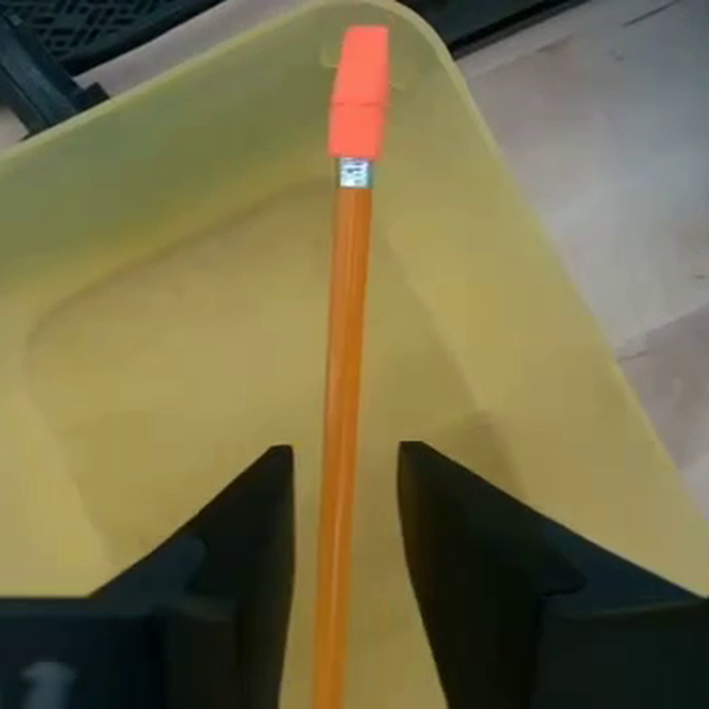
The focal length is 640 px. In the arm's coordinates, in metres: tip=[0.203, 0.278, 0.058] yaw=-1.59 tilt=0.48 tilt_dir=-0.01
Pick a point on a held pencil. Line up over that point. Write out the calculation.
Held pencil: at (341, 375)
Going straight down, the gripper lands at: (338, 469)
Error right in the image ≈ 0.001 m
Error up in the image ≈ 0.018 m
Image right, in the arm's axes = (cos(yaw), sin(yaw)) = (cos(-1.59), sin(-1.59)) = (-0.019, -1.000)
Image up, in the arm's axes = (-sin(yaw), cos(yaw)) = (1.000, -0.019)
Move = error right * image right + error up * image up = 0.001 * (-0.019, -1.000) + 0.018 * (1.000, -0.019) = (0.018, -0.001) m
Target = tip + move = (0.203, 0.278) + (0.018, -0.001) = (0.221, 0.277) m
Distance to move = sqrt(0.018^2 + (-0.001)^2) = 0.018 m
Lined up to begin with (within 0.02 m)? 0.018 < 0.02, so yes
